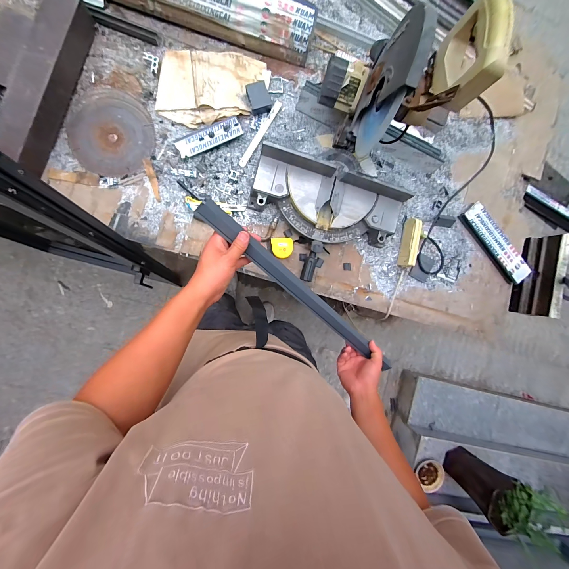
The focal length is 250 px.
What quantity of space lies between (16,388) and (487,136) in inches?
94.73

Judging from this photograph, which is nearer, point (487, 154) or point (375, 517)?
point (375, 517)

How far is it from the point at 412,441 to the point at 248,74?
1966 mm

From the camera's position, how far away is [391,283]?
88.0 centimetres

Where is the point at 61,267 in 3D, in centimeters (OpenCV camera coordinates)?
(-118.2, -8.9, 130.8)

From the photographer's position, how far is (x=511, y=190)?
3.114 ft

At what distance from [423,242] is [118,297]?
1.490 meters

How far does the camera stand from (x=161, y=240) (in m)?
0.755

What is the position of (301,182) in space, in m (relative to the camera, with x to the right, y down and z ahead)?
(0.051, -0.305, 0.746)

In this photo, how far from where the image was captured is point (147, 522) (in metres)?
0.164

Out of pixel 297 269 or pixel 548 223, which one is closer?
pixel 297 269

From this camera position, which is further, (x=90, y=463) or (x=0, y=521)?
(x=90, y=463)

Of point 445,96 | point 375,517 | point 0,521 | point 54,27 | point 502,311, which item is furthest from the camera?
point 502,311

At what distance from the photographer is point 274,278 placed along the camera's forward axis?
0.513m

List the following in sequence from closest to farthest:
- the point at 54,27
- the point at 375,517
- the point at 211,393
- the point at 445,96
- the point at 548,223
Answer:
the point at 375,517 → the point at 211,393 → the point at 445,96 → the point at 54,27 → the point at 548,223

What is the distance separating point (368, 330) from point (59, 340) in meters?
1.794

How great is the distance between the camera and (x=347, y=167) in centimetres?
76.7

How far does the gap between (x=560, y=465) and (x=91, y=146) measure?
3185 mm

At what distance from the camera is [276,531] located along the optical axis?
18.4cm

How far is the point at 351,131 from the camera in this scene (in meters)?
0.682

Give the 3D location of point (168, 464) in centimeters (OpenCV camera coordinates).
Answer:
(-9.4, 14.7, 20.3)

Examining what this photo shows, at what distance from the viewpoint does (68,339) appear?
4.433 ft

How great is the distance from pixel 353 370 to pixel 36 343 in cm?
164.8
